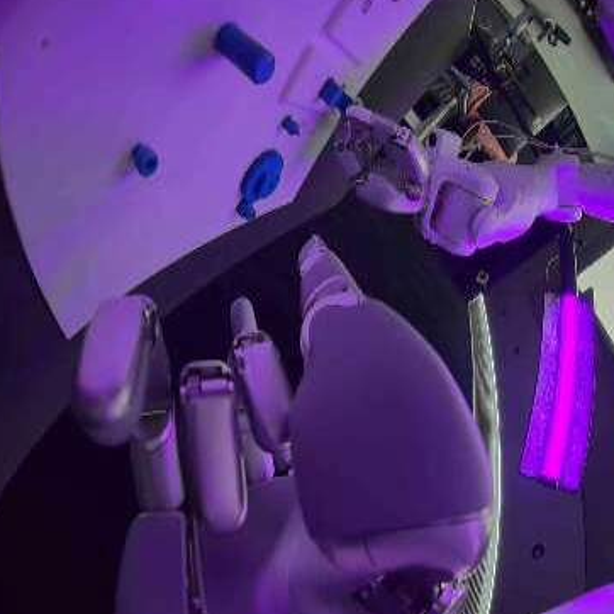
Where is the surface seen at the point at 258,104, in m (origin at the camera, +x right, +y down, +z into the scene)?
(-0.042, -0.143, 0.172)

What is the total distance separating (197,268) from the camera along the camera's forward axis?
31.3cm

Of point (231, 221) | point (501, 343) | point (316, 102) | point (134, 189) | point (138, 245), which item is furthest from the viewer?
point (501, 343)

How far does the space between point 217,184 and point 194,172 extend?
43 mm

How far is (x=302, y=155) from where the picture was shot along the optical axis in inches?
12.59

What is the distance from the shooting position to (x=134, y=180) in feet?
0.39

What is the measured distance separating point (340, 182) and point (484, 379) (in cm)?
188.4

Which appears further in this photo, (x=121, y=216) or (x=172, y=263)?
(x=172, y=263)

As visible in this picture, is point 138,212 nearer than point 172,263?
Yes

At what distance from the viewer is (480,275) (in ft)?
7.22

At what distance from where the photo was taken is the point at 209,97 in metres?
0.12

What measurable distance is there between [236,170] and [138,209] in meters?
0.11

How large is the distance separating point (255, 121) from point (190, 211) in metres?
0.09

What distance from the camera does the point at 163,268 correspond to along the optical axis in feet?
0.78

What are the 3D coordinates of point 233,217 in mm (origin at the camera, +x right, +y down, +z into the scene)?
(-98, -97, 292)

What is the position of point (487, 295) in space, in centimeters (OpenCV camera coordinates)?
(204.4, -15.7, 212.4)

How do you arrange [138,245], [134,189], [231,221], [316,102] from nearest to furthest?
1. [134,189]
2. [138,245]
3. [316,102]
4. [231,221]

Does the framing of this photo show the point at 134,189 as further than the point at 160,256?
No

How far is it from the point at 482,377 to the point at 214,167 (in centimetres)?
221.5

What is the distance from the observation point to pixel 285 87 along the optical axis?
180 mm

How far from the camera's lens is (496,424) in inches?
48.68

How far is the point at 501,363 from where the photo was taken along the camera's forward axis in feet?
4.99

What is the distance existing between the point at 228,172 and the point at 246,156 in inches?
0.97
